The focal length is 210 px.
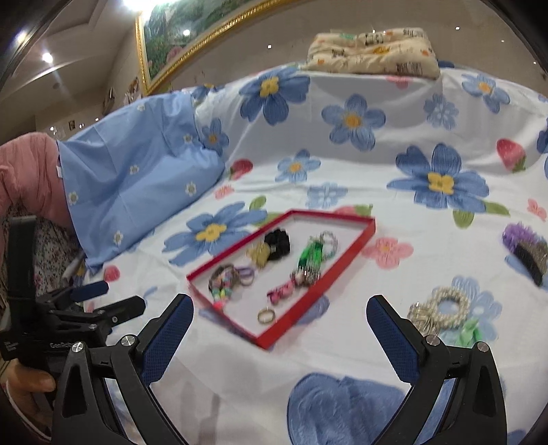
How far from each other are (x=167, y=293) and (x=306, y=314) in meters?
0.211

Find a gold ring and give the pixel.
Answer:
(266,314)

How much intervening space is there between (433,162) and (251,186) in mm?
560

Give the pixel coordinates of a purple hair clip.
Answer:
[524, 243]

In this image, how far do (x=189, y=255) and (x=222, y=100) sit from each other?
2.072 feet

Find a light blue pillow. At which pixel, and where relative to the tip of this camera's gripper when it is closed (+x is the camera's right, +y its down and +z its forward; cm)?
[136,178], offset (-56.8, -26.2, 55.6)

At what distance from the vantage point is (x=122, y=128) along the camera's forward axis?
0.623 metres

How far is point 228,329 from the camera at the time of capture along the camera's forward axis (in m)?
0.232

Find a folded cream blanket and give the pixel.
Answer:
(373, 51)

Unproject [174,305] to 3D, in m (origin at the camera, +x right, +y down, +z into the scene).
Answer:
(-0.052, 0.035, 0.091)

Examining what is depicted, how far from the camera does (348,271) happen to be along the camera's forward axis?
0.287m

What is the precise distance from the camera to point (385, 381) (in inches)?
5.23

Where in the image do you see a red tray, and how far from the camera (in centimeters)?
(299, 307), 23.0 centimeters

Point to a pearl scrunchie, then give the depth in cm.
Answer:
(445, 304), 18.1 cm

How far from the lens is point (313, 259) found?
313 millimetres

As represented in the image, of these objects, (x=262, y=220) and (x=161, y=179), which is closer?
(x=262, y=220)

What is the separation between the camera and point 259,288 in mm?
311

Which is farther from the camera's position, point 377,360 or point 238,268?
point 238,268

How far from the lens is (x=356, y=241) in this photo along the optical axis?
0.305 meters

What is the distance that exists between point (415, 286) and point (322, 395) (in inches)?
7.16

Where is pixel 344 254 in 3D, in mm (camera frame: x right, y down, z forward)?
(92, 27, 283)

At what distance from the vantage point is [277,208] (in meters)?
0.543

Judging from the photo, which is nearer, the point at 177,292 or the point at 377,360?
the point at 377,360
